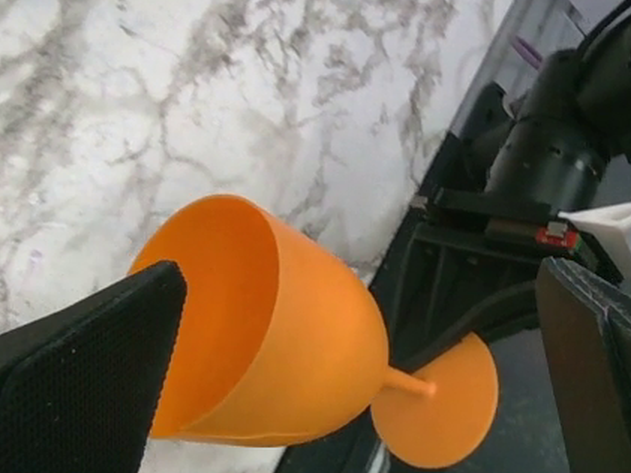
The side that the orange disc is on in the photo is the right.
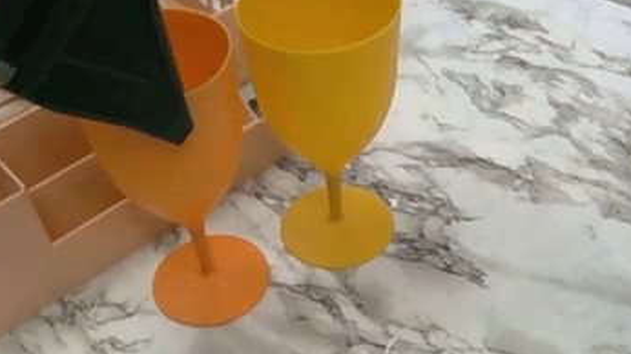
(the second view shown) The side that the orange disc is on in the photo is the left.
